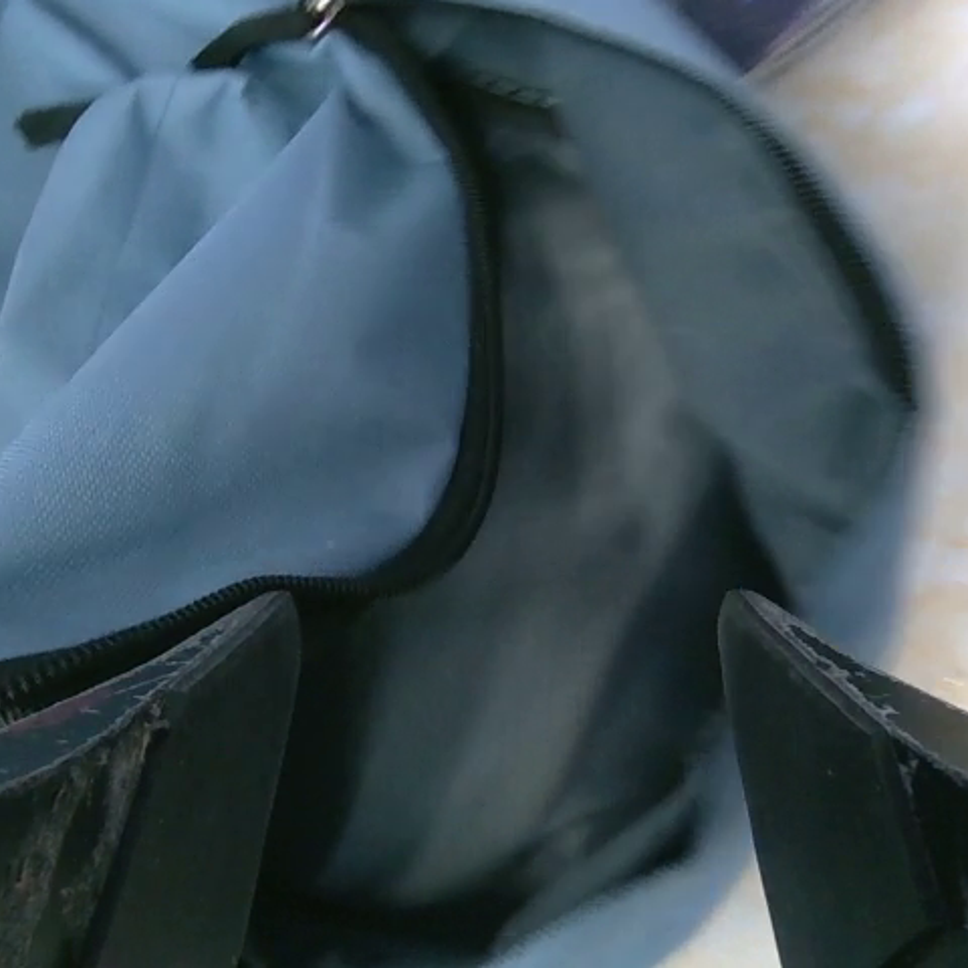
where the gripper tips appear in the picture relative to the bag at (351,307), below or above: below
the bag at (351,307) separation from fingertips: 4 inches
